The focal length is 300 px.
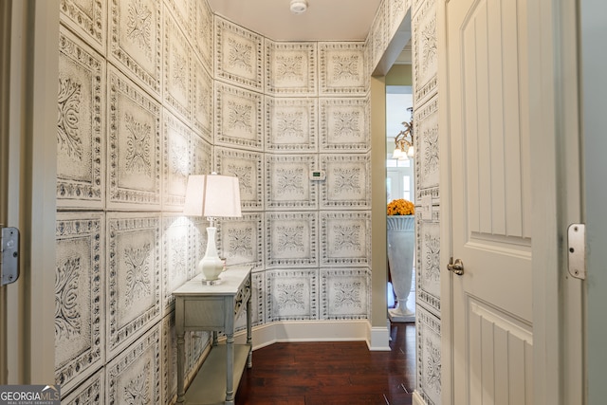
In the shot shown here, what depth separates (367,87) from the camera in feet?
9.64

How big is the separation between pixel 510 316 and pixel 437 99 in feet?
3.16

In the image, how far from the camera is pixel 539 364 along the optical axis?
22.8 inches

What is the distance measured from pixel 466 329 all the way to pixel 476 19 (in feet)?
3.88

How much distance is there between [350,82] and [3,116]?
2.83m

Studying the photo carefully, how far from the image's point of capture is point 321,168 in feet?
9.59

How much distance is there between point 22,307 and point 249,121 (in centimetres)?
240

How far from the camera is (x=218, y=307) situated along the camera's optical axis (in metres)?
1.66

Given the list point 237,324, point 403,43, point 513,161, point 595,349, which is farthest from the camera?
point 237,324

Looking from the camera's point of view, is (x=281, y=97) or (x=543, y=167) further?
(x=281, y=97)

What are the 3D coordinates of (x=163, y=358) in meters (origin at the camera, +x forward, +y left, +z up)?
(1.54, 0.72, -0.80)

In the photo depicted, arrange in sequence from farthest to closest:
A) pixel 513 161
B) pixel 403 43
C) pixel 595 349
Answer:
pixel 403 43 > pixel 513 161 > pixel 595 349

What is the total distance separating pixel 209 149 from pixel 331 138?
3.86 feet

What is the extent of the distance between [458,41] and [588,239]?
1.04m

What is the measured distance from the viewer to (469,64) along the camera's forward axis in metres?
1.16

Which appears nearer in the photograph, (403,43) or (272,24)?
(403,43)

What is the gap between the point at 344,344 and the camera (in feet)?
9.11

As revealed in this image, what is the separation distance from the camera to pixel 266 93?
2.88 metres

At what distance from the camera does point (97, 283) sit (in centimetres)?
99

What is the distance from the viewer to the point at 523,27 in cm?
87

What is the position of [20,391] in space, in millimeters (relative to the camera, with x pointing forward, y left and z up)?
(579, 550, -367)

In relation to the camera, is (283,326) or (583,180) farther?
(283,326)

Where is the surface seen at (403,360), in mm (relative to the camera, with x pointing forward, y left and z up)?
(2467, -829, -1312)
